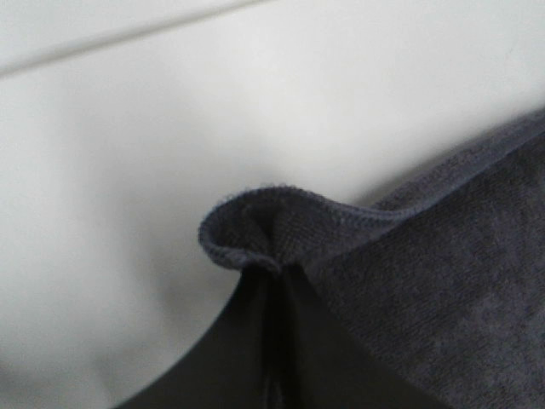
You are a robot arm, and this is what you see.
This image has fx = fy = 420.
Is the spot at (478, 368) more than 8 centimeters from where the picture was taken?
yes

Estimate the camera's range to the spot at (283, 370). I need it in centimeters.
about 10.3 centimeters

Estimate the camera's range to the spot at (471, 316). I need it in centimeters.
about 17.6 centimeters

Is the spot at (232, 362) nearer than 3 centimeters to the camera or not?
no

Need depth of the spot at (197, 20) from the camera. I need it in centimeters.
about 17.2 centimeters

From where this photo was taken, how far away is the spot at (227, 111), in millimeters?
about 167 millimeters

